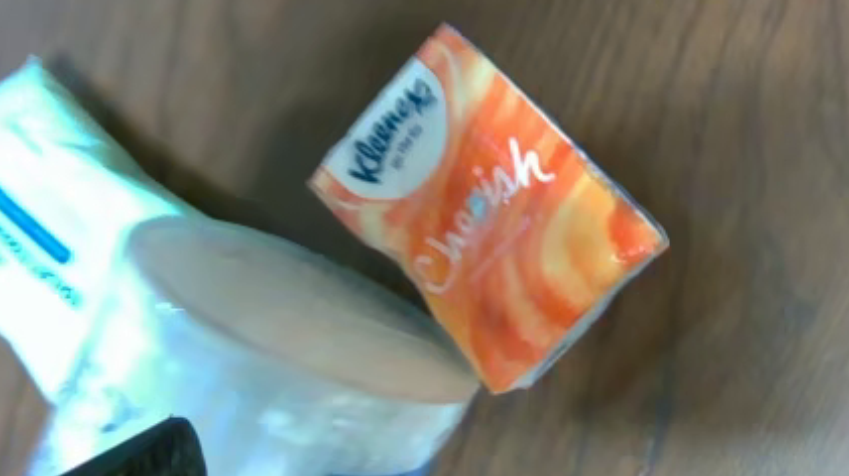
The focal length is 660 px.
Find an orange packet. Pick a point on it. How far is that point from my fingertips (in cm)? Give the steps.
Where the fingertips would meet: at (519, 475), depth ≈ 9.5 cm
Orange packet: at (456, 180), depth ≈ 14.9 cm
Forward = object depth − fingertip depth = 14.9 − 9.5 = 5.4 cm
Right of the fingertips ≈ -1.4 cm
Down from the fingertips ≈ -4.7 cm
Total distance = √(forward² + right² + down²) = √(5.4² + (-1.4)² + (-4.7)²) = 7.3 cm
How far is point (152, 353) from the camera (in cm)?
11.0
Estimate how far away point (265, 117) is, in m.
0.203
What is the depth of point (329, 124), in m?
0.196
